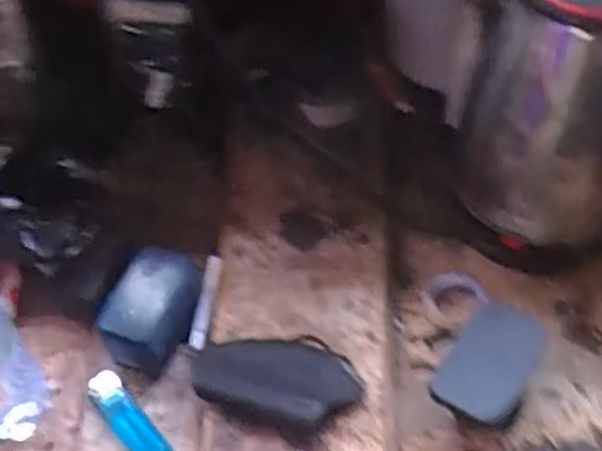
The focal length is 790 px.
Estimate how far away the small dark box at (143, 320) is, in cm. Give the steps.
Edges: (175, 252), (126, 367)
True span ≈ 9.4 cm
Span in the image = sqrt((175 - 126)^2 + (367 - 252)^2) = 125 px
Depth = focal length * true span / span in the image = 790 * 9.4 / 125 = 59.4 cm
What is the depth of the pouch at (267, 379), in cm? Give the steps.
Edges: (192, 379), (361, 379)
True span ≈ 11.7 cm
Span in the image = 361 - 192 = 169 px
Depth = focal length * true span / span in the image = 790 * 11.7 / 169 = 54.7 cm
